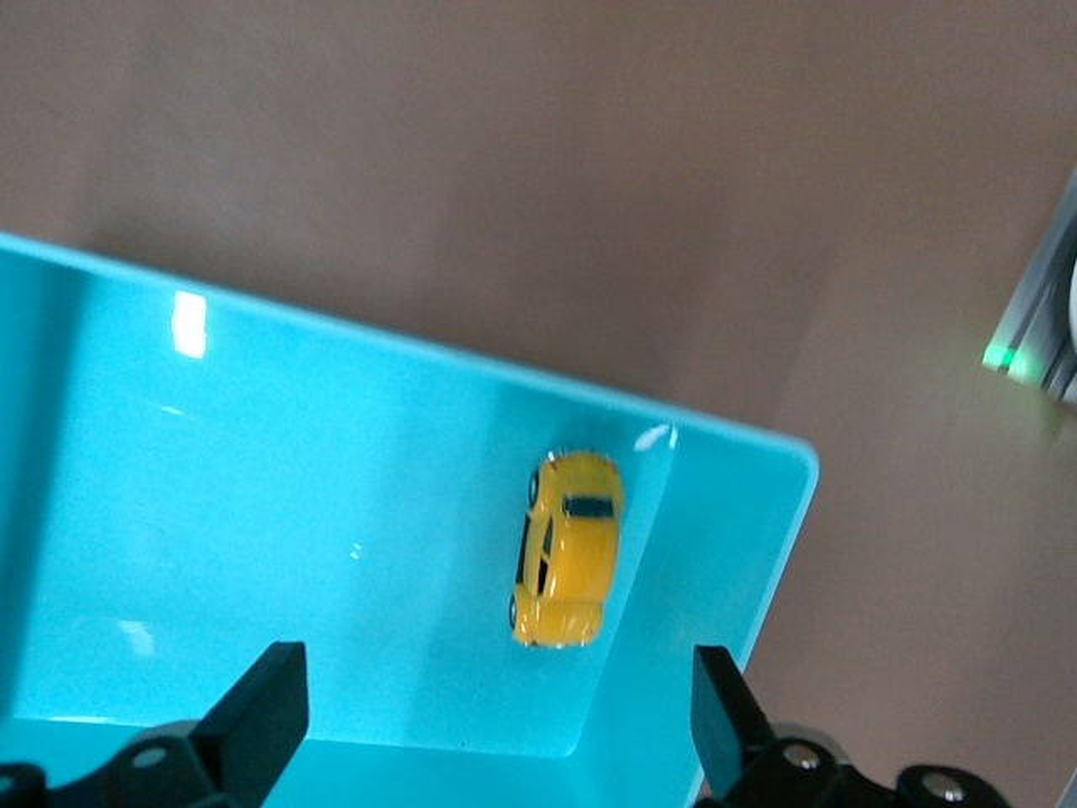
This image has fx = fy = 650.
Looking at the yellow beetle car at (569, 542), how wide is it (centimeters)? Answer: 4.7
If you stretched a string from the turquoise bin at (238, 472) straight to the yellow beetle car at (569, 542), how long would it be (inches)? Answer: 6.2
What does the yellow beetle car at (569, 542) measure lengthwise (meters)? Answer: 0.097
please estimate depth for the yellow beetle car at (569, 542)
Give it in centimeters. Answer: 30.3
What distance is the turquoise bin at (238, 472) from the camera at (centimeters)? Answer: 30.3
